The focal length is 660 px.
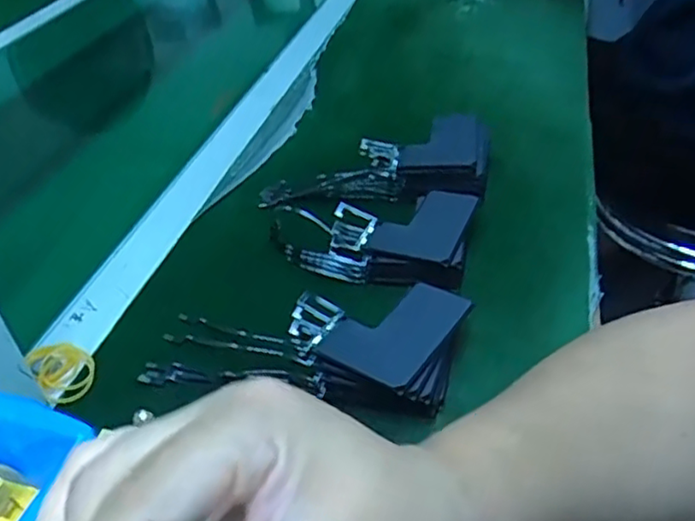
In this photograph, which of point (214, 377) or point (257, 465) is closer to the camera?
point (257, 465)

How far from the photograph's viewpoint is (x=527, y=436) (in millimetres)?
217

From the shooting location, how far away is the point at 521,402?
0.243m

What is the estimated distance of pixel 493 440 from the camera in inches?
8.52

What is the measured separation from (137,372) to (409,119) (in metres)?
0.447

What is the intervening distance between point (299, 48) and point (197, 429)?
68.7cm

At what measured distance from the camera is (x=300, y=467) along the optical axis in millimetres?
162

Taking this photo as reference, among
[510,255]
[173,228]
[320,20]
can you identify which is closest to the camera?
[510,255]

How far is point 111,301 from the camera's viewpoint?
0.445 metres

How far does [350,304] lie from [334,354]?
98 mm

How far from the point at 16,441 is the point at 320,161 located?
0.342 metres

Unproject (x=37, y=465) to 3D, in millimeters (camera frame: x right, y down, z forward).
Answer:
(-142, 93, 300)

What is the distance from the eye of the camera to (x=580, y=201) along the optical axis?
1.651ft

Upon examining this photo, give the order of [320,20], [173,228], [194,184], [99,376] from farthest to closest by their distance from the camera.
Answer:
1. [320,20]
2. [194,184]
3. [173,228]
4. [99,376]

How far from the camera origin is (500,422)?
0.748 feet

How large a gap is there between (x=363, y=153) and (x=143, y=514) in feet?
1.305

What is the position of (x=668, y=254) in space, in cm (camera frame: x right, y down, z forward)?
(44.5, -0.8, 91.0)

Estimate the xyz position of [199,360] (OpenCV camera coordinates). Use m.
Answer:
(-0.088, 0.059, 0.391)

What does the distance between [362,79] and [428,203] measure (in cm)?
35.4

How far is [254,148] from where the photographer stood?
1.968 ft

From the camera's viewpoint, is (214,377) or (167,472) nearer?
(167,472)

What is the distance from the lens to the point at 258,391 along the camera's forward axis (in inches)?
6.66

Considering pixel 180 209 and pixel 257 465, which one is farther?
pixel 180 209
